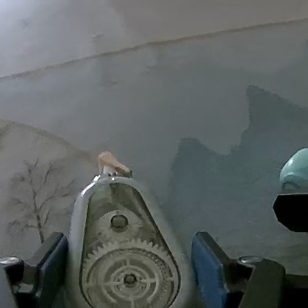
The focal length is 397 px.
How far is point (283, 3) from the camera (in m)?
0.328
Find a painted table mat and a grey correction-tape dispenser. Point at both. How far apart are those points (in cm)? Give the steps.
Painted table mat: at (239, 90), depth ≈ 24.6 cm
Grey correction-tape dispenser: at (127, 264), depth ≈ 14.2 cm
Gap in the image plane ≈ 10.7 cm
Depth gap = 24.6 - 14.2 = 10.4 cm
Straight-line distance = √(gap in the image plane² + depth gap²) = √(10.7² + 10.4²) = 14.9 cm
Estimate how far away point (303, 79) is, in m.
0.256
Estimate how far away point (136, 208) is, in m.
0.161
